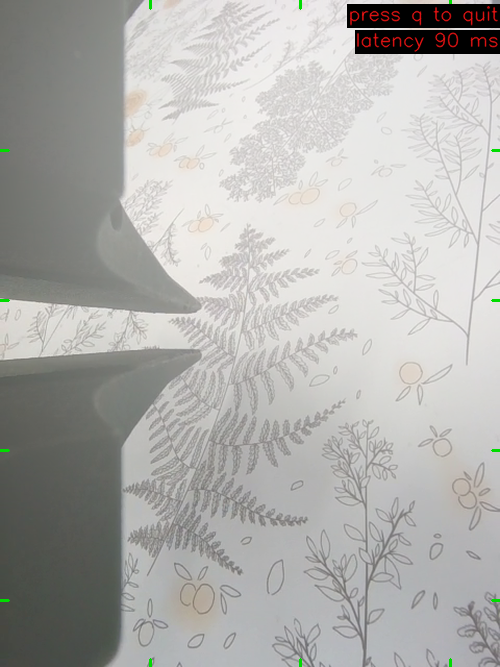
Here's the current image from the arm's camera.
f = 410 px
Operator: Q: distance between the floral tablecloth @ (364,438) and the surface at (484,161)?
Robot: 13.4 cm.
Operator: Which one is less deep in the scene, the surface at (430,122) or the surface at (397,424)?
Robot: The surface at (397,424).
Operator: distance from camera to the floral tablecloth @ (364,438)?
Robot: 14.3 cm.
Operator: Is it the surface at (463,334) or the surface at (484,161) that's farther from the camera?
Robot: The surface at (484,161).
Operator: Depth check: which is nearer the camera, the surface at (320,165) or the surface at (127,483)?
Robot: The surface at (127,483).
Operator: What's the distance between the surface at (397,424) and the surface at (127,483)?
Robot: 11.1 cm.
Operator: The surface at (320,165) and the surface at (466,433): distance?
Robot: 15.3 cm.
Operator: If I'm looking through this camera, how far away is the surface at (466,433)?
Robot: 13.1 cm.
